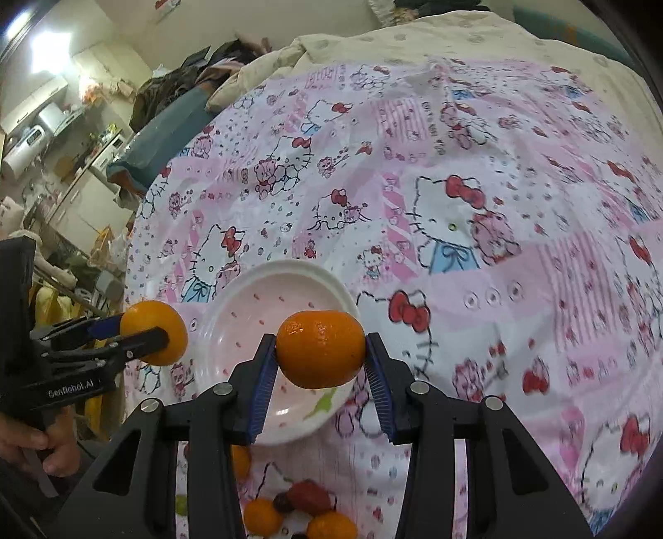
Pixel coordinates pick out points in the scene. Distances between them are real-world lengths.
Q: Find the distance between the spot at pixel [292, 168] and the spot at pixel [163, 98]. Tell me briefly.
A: Looks like 65.6 centimeters.
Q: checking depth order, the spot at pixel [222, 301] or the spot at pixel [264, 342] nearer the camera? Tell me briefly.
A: Going with the spot at pixel [264, 342].
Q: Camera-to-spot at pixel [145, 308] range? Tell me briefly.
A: 17.3 centimeters, roughly.
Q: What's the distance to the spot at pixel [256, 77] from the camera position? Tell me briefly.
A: Depth: 62.1 centimeters.
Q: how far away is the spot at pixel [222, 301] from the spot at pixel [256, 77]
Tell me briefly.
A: 74.8 centimeters
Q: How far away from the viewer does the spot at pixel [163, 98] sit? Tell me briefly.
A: Depth: 56.9 centimeters.
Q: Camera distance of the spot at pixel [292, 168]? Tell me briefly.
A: About 38.8 centimeters.
